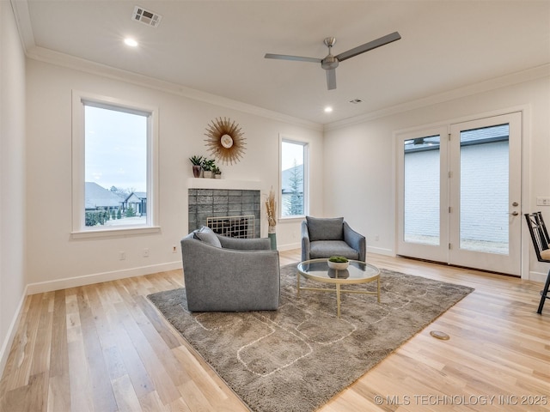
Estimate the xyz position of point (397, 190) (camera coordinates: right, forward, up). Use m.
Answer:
(2.23, 4.79, 0.27)

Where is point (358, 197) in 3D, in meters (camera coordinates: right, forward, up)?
(1.72, 5.39, 0.17)

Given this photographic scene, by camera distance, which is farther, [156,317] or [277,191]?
[277,191]

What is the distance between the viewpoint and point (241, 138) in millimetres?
4715

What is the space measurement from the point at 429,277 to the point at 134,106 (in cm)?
464

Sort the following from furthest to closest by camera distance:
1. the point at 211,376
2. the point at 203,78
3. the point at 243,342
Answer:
the point at 203,78 > the point at 243,342 > the point at 211,376

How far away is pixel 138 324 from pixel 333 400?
5.63ft

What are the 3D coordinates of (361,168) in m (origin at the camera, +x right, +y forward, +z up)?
(1.75, 5.34, 0.76)

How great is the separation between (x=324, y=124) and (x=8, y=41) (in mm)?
5156

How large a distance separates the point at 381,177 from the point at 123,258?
4507 mm

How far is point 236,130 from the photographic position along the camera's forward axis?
4.65 metres

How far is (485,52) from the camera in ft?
9.83

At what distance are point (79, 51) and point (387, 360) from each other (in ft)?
14.0

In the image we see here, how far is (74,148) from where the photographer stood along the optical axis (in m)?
3.15

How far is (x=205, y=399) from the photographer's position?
1.42 metres

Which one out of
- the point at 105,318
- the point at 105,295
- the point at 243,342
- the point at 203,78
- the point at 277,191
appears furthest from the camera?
the point at 277,191

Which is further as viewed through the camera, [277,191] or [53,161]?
[277,191]

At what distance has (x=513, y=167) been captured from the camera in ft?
11.7

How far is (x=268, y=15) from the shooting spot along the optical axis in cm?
239

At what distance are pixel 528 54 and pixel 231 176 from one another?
4.20 meters

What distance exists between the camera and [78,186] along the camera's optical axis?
3.20 meters

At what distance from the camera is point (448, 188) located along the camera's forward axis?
4164 mm

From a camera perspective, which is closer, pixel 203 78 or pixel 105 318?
pixel 105 318
